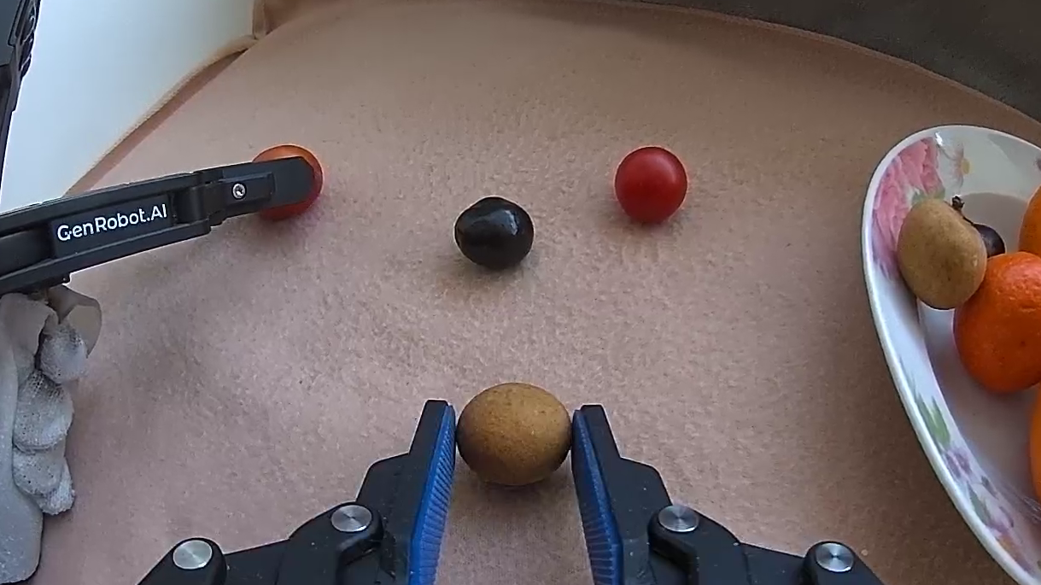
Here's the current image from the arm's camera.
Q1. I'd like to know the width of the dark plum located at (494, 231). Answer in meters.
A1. 0.024 m.

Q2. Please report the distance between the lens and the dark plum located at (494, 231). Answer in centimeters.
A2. 16.6 cm.

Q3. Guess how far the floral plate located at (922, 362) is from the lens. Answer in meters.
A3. 0.107 m.

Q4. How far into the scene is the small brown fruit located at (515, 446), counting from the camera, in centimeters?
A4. 11.2 cm.

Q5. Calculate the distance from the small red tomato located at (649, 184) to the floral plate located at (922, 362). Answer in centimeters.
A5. 10.3 cm.

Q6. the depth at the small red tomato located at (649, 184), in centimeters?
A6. 16.8 cm.

